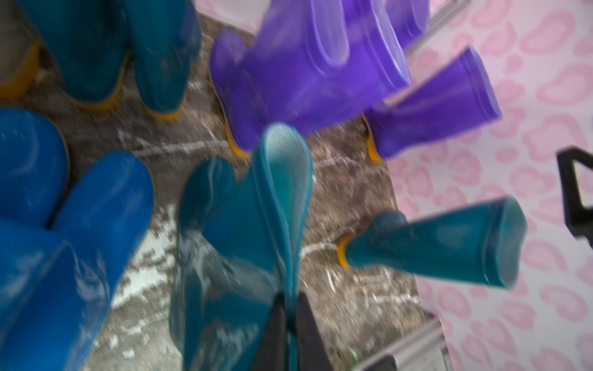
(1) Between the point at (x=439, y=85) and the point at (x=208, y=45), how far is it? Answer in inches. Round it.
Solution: 20in.
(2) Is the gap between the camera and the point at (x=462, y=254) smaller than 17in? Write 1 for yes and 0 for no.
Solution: 1
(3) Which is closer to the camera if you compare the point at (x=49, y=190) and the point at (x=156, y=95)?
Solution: The point at (x=49, y=190).
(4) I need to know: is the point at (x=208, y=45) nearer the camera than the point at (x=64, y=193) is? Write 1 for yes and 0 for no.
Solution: 0
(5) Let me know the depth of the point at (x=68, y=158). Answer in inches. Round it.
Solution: 10in.
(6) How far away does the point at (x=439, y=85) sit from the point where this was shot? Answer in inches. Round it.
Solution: 18in.
